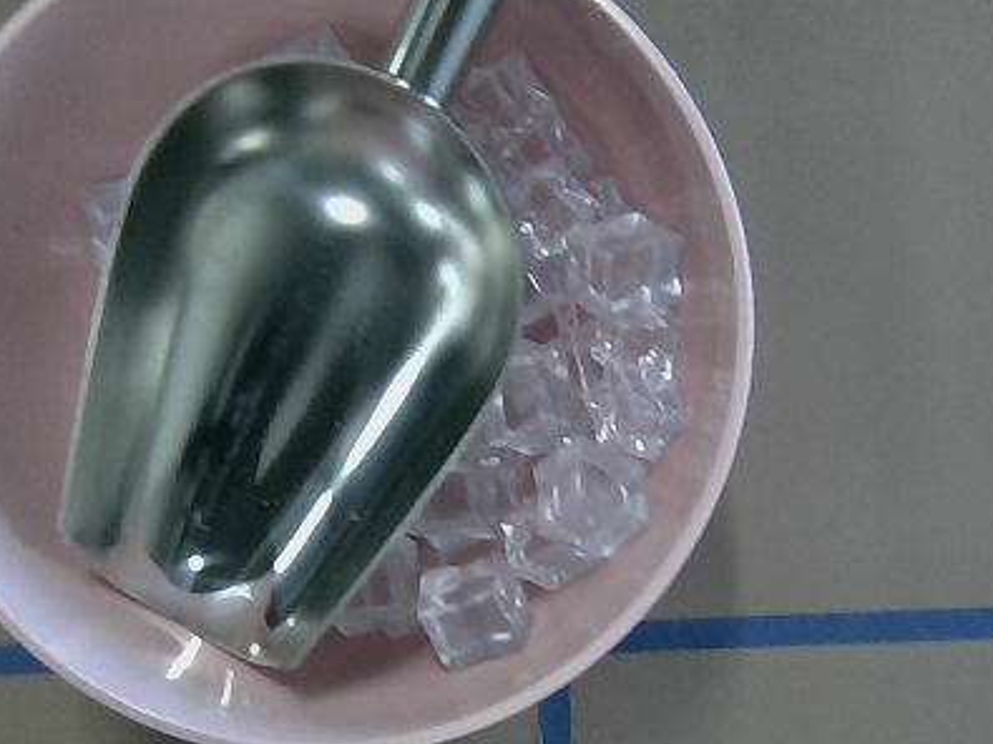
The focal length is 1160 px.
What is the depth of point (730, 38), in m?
0.367
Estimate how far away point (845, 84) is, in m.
0.366
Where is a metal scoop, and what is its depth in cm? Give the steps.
Location: (305, 328)
Endpoints: (122, 228), (515, 334)
Apparent span = √((515 − 122)² + (334 − 228)²) = 407 px
Physical span ≈ 9.6 cm
Distance = focal length × physical span ÷ apparent span = 1160 × 9.6 ÷ 407 = 27.4 cm
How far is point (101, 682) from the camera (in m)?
0.268
